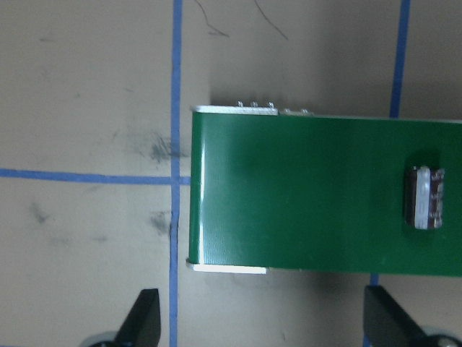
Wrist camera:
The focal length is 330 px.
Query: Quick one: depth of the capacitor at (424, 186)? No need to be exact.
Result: Roughly 282 mm.
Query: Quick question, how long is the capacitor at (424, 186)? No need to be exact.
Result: Around 53 mm long.
